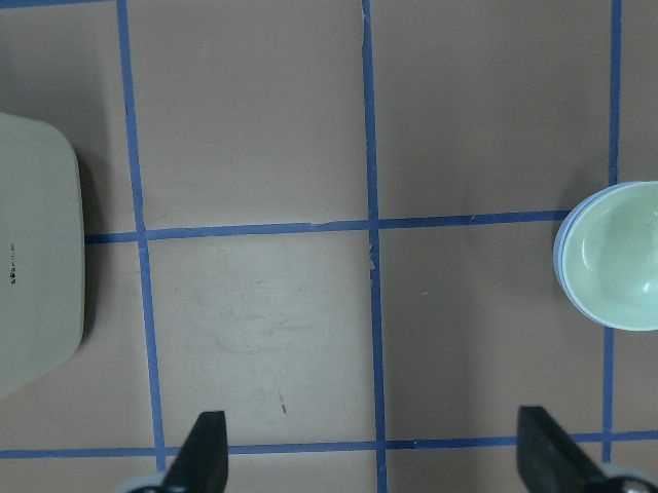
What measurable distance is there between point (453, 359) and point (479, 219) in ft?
0.487

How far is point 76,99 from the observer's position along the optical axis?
479 mm

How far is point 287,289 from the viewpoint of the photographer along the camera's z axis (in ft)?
1.621

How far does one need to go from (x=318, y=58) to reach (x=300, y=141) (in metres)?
0.082

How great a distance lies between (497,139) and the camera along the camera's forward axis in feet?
1.549

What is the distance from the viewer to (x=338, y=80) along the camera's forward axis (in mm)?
470

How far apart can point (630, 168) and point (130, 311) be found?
20.91 inches

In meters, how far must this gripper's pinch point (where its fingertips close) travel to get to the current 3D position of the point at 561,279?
0.341

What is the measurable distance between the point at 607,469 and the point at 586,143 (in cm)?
34.5

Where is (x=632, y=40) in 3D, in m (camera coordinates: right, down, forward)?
(0.291, -0.202, 0.459)

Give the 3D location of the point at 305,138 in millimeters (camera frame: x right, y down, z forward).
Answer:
(-26, -111, 477)

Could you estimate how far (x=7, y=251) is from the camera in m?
0.372

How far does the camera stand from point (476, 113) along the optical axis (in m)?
0.470

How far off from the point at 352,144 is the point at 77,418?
41.5cm

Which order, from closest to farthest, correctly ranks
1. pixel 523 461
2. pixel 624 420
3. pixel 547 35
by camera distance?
pixel 523 461
pixel 547 35
pixel 624 420

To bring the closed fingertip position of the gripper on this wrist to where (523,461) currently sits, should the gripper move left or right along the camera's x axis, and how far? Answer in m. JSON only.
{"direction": "right", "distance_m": 0.044}

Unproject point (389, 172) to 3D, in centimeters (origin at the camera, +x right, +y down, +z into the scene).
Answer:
(5.8, -7.7, 47.8)

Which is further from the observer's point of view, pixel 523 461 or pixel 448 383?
pixel 448 383

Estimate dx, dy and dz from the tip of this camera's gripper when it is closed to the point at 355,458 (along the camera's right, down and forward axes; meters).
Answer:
(0.013, 0.168, 0.352)

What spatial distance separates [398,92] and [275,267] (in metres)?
0.214

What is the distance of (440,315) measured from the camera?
49.3cm

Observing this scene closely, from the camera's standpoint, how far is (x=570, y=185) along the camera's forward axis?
47.7 cm

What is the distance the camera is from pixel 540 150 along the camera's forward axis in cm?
47.3

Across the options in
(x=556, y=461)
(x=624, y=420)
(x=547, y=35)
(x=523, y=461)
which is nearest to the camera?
(x=556, y=461)

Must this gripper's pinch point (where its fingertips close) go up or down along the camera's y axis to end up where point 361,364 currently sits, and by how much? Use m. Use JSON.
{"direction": "down", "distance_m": 0.064}

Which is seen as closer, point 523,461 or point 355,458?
point 523,461
